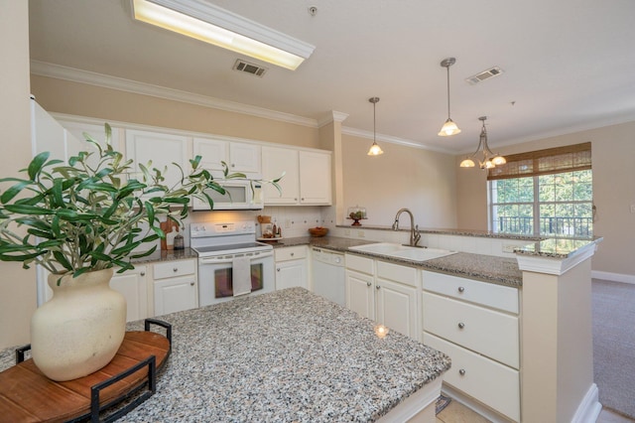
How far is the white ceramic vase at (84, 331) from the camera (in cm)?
53.4
